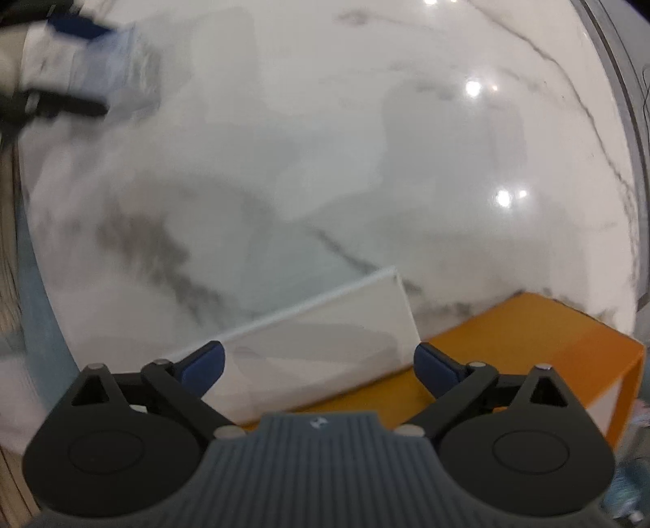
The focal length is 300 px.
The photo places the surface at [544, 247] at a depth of 202 mm.
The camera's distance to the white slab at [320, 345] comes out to 174 mm.
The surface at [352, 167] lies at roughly 183 mm from the camera.
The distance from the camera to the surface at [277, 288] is 195 mm.
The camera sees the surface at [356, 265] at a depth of 195 mm.
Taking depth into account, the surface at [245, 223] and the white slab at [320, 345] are 88 mm apart.
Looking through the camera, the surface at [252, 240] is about 188 mm away.
